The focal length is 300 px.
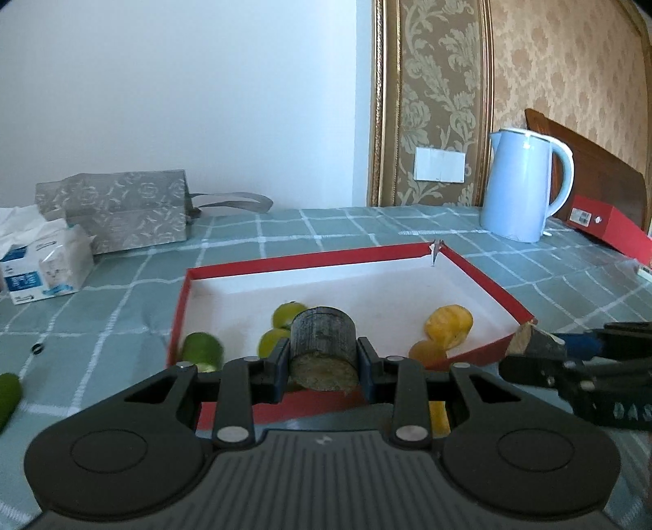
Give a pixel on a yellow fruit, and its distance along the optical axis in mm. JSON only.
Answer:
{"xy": [448, 324], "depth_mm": 257}

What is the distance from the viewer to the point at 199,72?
0.595 m

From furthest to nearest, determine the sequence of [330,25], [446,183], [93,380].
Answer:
[446,183], [330,25], [93,380]

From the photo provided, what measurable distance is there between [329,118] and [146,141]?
0.483 m

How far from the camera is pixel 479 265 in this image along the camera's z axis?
0.431 m

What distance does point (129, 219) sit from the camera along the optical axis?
41.9 cm

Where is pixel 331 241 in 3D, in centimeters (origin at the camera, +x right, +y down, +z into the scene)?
(1.1, -4.7, 48.6)

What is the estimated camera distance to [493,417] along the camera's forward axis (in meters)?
0.060

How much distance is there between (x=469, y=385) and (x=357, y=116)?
2.614 ft

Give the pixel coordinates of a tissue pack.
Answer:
(41, 269)

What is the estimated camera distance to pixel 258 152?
0.729 meters

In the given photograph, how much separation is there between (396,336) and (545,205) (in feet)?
1.728

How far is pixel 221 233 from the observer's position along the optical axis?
1.663 feet

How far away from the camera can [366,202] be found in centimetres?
76.6

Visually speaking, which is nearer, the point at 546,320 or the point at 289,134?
the point at 546,320

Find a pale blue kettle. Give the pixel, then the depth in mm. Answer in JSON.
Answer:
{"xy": [526, 184], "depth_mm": 513}

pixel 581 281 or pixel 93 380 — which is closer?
pixel 93 380

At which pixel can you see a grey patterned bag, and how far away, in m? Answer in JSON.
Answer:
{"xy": [122, 208], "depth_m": 0.412}

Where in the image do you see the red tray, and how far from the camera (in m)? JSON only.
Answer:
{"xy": [285, 261], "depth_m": 0.348}

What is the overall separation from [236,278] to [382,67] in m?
0.625

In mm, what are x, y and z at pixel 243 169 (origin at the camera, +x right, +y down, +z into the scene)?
(-207, -263, 736)

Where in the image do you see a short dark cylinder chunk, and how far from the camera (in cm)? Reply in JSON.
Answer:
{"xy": [324, 349], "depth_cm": 12.9}

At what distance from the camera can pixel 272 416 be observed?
0.591ft
